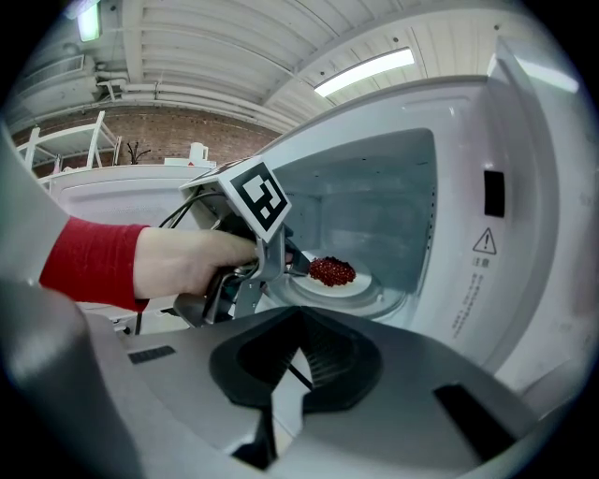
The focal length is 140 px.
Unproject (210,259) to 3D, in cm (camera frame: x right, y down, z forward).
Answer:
(-7.9, 2.1, 11.1)

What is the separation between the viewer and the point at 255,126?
77.78 inches

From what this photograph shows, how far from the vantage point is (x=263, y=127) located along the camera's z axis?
2073 mm

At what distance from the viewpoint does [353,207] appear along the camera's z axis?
357 millimetres

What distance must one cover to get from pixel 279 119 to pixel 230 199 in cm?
259.9

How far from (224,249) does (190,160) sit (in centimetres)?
157.2

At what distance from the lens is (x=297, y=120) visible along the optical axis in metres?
2.333

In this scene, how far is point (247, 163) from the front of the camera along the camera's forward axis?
0.113 metres

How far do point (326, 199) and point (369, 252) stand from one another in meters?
0.192

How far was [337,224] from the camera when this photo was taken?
0.399m

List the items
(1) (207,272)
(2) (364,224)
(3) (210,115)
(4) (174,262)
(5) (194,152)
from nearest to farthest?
(4) (174,262), (1) (207,272), (2) (364,224), (5) (194,152), (3) (210,115)

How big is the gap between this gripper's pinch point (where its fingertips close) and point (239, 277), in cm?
5.5

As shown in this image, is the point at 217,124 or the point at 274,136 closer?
the point at 217,124

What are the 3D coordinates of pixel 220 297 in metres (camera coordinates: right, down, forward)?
(-0.072, 0.056, 0.112)

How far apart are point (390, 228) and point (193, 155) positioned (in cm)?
171.8

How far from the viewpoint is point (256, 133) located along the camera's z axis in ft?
6.630

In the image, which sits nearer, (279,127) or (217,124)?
(217,124)

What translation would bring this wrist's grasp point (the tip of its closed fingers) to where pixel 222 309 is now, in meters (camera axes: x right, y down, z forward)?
(-0.066, 0.016, 0.008)

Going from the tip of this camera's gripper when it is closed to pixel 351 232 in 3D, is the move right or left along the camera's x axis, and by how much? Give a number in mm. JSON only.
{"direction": "right", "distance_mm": 146}

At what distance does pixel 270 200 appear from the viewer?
0.131 meters

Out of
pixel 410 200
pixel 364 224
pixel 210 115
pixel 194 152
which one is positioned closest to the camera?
pixel 410 200

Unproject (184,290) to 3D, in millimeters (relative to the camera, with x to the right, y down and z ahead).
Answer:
(-103, 49, 101)

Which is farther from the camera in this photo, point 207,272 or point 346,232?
point 346,232

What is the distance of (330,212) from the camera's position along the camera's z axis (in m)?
0.407

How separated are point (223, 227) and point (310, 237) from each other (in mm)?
288

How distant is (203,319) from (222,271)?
0.049 meters
